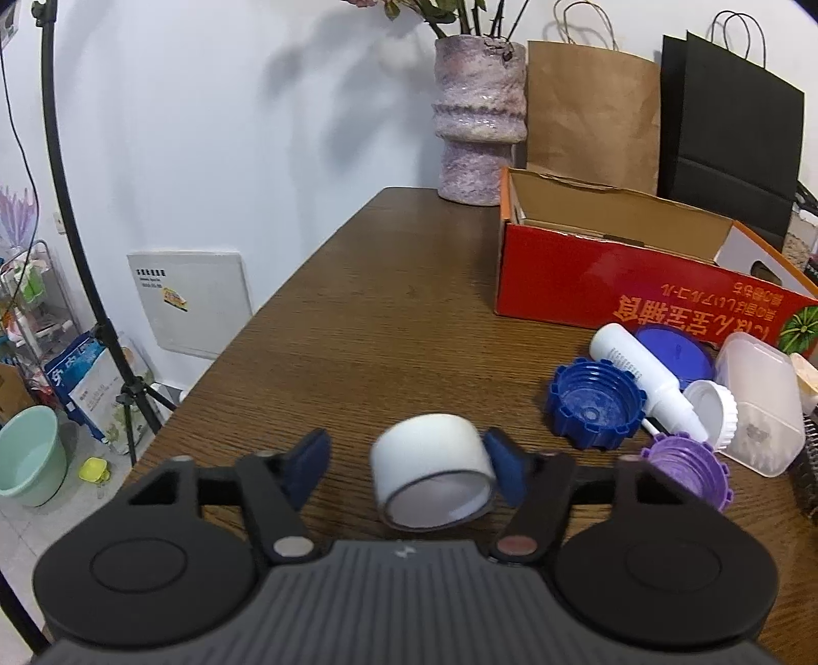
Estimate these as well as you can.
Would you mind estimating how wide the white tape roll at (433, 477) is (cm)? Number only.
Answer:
4.1
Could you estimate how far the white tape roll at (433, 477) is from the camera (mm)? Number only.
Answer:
117
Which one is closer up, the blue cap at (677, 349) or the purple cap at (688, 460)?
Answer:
purple cap
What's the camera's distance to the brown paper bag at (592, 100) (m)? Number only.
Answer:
0.414
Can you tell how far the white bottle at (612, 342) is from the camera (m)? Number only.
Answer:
0.204
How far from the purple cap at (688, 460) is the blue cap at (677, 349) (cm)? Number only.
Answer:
10.2
